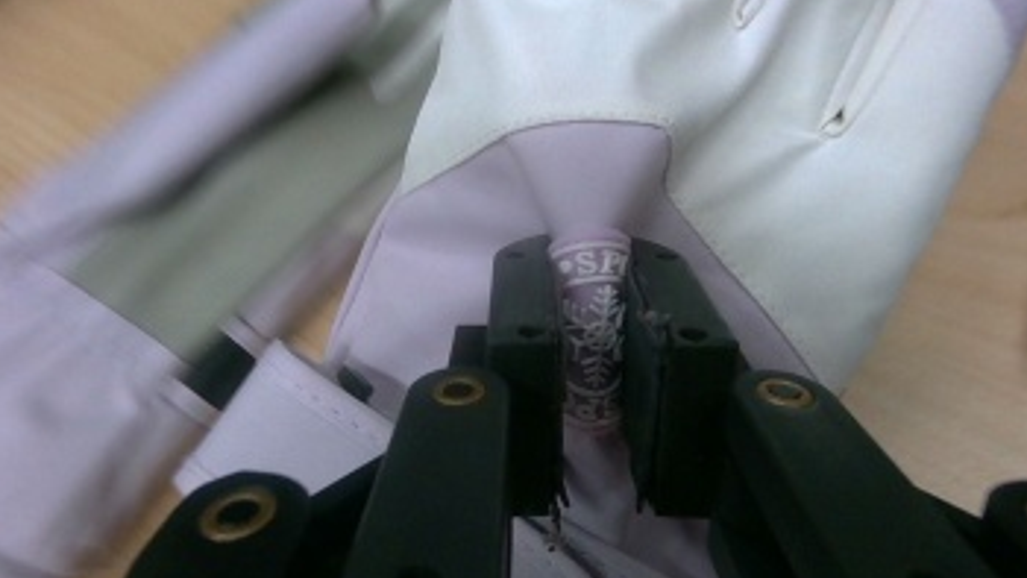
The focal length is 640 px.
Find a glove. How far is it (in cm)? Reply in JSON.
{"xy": [112, 300], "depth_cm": 17.2}
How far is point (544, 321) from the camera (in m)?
0.075
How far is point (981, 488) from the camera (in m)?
0.141
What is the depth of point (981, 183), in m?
0.180
